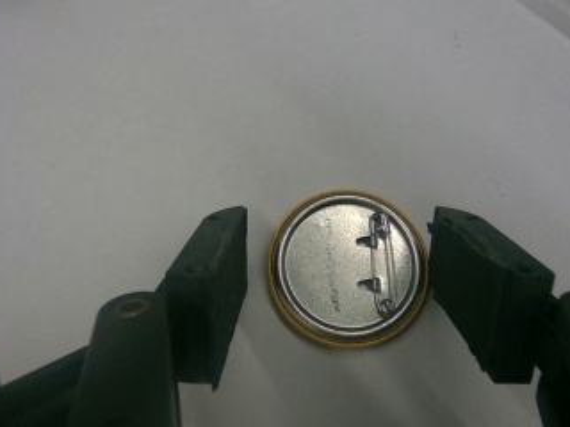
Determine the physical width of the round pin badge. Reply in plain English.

Just about 43 millimetres.

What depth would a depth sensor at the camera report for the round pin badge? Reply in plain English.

I'd say 110 millimetres.

